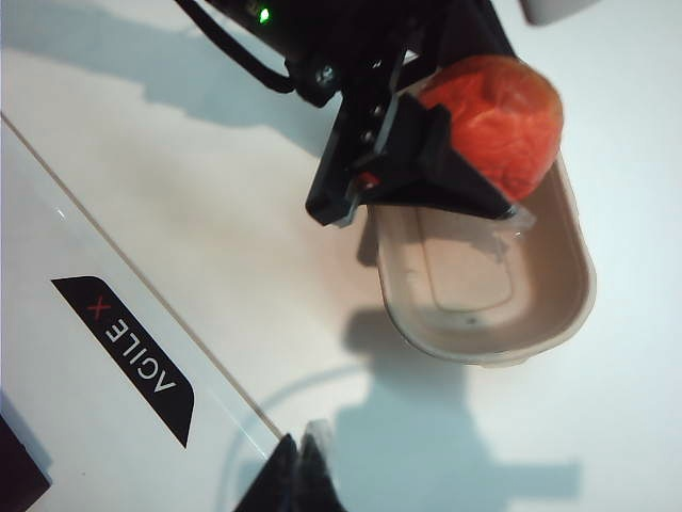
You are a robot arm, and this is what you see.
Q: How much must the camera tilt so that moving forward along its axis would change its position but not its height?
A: 75 degrees
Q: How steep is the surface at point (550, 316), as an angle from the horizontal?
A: 72 degrees
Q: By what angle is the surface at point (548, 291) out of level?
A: 70 degrees
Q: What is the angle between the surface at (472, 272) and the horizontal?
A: 2 degrees
